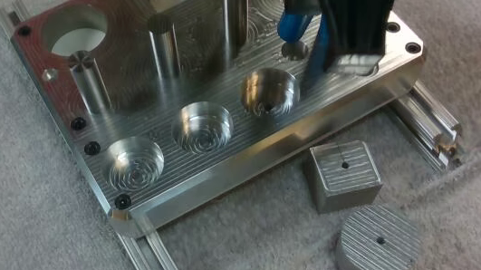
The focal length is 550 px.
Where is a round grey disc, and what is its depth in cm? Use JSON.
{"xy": [379, 244], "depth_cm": 33.9}
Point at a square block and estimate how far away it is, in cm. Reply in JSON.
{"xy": [342, 175], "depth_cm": 35.5}
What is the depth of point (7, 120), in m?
0.42
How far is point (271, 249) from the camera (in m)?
0.37
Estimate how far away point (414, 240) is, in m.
0.34
